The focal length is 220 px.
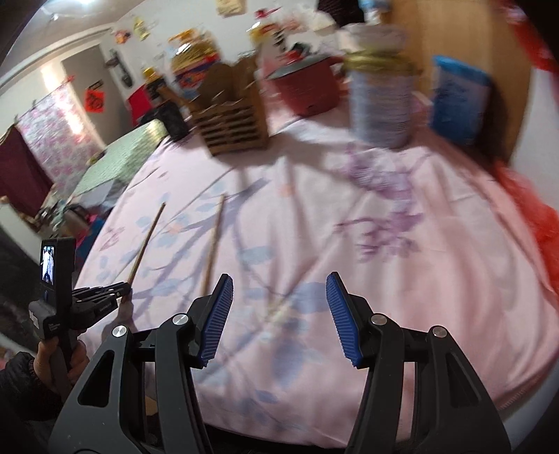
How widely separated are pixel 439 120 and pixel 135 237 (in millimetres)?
660

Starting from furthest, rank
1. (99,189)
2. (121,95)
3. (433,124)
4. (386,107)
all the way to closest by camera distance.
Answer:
(121,95), (99,189), (433,124), (386,107)

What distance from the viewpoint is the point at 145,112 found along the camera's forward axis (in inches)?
83.29

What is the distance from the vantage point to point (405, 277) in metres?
0.204

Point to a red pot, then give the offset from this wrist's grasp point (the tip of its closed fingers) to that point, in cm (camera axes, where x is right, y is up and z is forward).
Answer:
(307, 87), offset (6.0, 33.8, 27.7)

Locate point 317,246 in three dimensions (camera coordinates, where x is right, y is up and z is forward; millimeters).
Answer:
(46, -29, 261)

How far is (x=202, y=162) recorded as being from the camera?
1.510ft

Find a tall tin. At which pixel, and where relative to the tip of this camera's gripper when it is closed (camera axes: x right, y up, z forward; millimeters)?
(380, 101), offset (169, 242, 164)

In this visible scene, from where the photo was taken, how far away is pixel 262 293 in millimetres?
236

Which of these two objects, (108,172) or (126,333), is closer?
(126,333)

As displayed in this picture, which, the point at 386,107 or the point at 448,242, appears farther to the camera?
the point at 386,107

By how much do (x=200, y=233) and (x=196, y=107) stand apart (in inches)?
10.45

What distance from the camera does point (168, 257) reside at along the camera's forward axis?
0.990ft

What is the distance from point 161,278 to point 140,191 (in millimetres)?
293

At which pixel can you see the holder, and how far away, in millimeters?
[232,129], 398 millimeters

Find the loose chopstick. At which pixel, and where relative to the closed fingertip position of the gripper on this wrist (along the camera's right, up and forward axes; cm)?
(214, 244), offset (-9.6, 0.6, 16.8)

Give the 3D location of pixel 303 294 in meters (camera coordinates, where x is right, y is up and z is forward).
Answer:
(0.025, -0.078, 0.225)

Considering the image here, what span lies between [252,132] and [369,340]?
0.410 meters

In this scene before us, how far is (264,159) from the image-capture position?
1.328 ft

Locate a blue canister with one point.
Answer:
(458,104)

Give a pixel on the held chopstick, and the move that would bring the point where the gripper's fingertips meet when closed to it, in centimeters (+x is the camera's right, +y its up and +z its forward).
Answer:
(146, 240), offset (-24.4, 0.5, 20.7)

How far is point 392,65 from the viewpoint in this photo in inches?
9.21

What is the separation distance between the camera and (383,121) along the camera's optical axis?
318 millimetres
